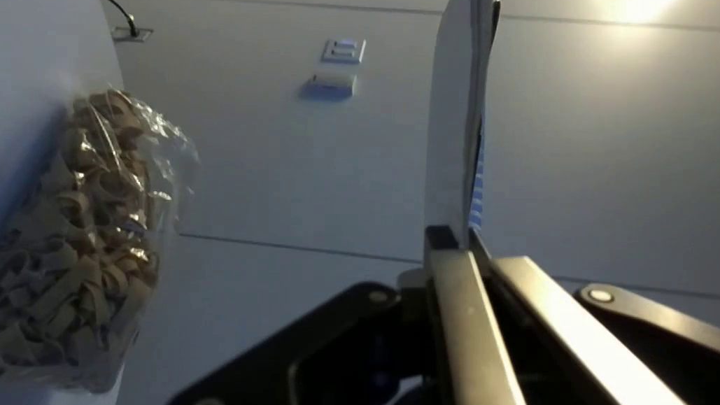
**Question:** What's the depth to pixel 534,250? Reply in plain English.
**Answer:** The z-distance from the camera to pixel 534,250 is 99.9 centimetres.

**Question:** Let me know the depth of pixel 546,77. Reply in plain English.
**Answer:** Measured from the camera, pixel 546,77 is 133.3 centimetres away.

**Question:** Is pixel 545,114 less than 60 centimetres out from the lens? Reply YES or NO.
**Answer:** NO

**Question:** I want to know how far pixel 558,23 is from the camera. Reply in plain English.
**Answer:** Pixel 558,23 lies at roughly 149.3 centimetres from the camera.

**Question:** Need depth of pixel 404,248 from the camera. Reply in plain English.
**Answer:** The distance between the lens and pixel 404,248 is 98.2 centimetres.

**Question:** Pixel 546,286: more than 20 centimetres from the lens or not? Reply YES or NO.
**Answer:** NO

